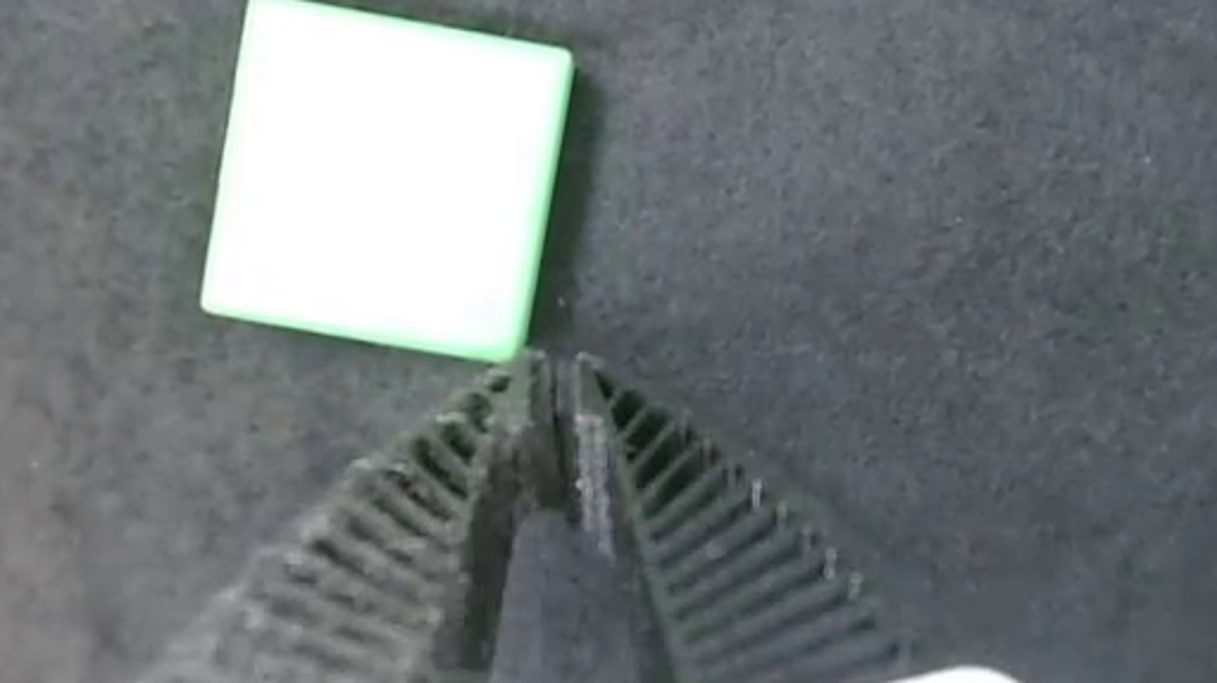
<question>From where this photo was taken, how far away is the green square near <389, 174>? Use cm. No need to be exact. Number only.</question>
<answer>12</answer>
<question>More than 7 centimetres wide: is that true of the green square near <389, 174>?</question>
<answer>nope</answer>
